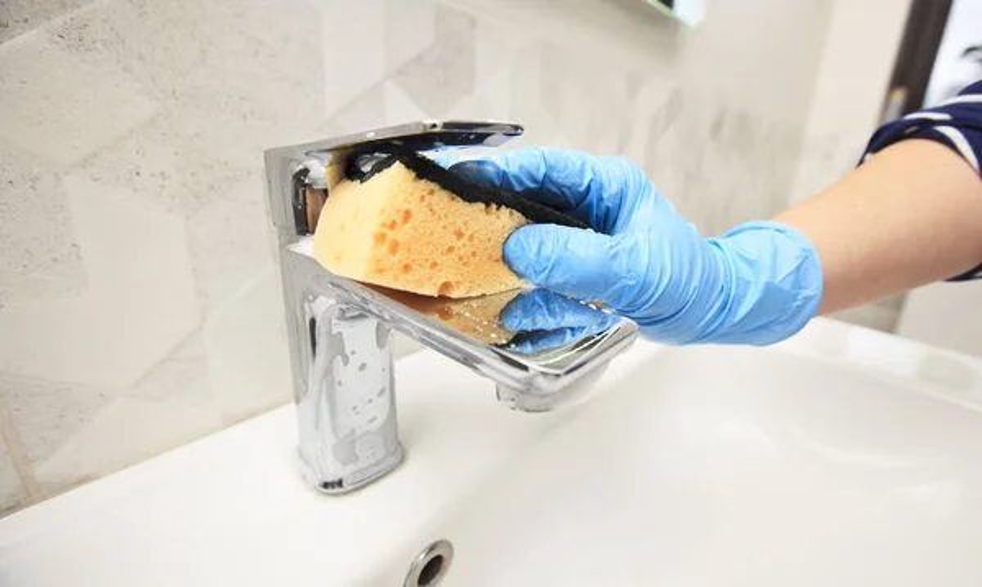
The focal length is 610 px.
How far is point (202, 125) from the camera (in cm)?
28.4
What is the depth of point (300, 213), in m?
0.244
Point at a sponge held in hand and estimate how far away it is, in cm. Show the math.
Position in the image: (423, 228)
Edge pixels: (318, 221), (583, 224)
Size in pixels = sqrt((583 - 318)^2 + (224 - 221)^2) = 265 px
True size: about 9.6 cm
Distance from the camera = focal length * true size / size in pixels = 610 * 9.6 / 265 = 22.1 cm
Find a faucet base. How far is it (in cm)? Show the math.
Position in the image: (352, 478)
Edge pixels: (308, 483), (401, 463)
Size in pixels = sqrt((401 - 308)^2 + (483 - 463)^2) = 95 px
True size: about 4.7 cm
Distance from the camera = focal length * true size / size in pixels = 610 * 4.7 / 95 = 30.2 cm
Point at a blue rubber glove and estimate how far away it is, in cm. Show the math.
Position in the image: (653, 252)
Edge pixels: (450, 167), (814, 314)
Size in pixels = sqrt((814 - 450)^2 + (314 - 167)^2) = 393 px
True size: about 19.5 cm
Distance from the camera = focal length * true size / size in pixels = 610 * 19.5 / 393 = 30.3 cm
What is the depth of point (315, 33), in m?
0.314
